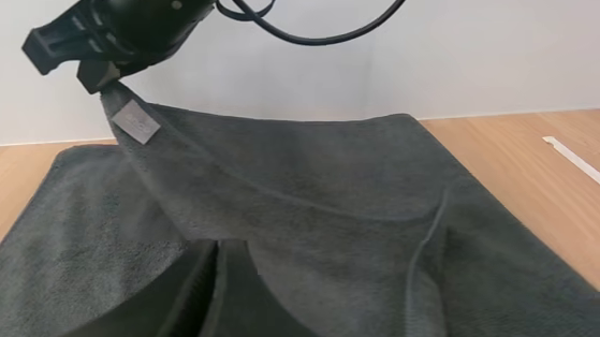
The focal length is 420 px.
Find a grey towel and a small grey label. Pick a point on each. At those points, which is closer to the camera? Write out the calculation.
Grey towel: pixel (462, 314), depth ~ 25.7 cm
Small grey label: pixel (132, 117), depth ~ 33.2 cm
Depths: 25.7 < 33.2
Answer: grey towel
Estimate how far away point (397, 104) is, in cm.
48.6
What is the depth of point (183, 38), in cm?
28.4
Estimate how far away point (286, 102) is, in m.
0.482
